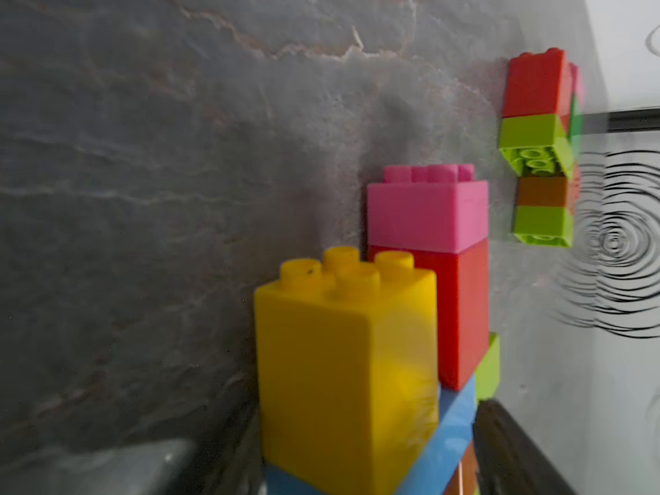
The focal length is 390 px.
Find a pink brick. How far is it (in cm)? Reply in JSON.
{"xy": [430, 205], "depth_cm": 11.4}
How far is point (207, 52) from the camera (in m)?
0.08
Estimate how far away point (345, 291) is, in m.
0.08
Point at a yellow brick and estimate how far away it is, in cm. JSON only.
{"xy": [345, 318], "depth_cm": 7.5}
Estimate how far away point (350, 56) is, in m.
0.12
